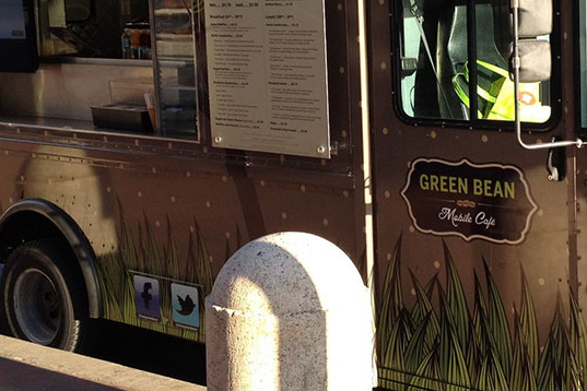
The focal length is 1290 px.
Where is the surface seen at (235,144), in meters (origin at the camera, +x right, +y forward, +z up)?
(-0.29, 6.61, 0.26)

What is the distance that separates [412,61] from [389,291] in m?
1.09

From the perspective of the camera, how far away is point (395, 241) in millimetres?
6013

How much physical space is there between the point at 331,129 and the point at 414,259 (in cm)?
75

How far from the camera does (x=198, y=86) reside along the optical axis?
6776mm

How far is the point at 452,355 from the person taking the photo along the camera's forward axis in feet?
19.3

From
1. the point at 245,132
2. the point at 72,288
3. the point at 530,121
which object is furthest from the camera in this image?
the point at 72,288

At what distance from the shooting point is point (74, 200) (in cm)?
766

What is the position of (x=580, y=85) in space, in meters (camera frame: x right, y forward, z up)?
(1.19, 5.23, 0.45)

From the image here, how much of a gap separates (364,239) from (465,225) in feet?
1.89

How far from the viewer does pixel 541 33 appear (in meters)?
5.00

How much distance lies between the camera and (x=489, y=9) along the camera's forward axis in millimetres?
5547

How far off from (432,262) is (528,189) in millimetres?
654

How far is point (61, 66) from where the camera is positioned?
8.21 meters

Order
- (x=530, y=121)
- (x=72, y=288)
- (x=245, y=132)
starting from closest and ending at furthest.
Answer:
(x=530, y=121) → (x=245, y=132) → (x=72, y=288)

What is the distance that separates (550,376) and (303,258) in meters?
1.29

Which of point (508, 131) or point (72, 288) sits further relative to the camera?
point (72, 288)

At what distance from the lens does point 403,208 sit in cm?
594

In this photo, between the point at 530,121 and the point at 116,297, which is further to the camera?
the point at 116,297

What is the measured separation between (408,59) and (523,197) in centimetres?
87

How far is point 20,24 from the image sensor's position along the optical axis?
826 cm

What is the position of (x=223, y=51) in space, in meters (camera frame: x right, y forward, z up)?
(-0.36, 6.58, 0.73)

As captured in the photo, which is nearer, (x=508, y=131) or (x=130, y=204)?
(x=508, y=131)
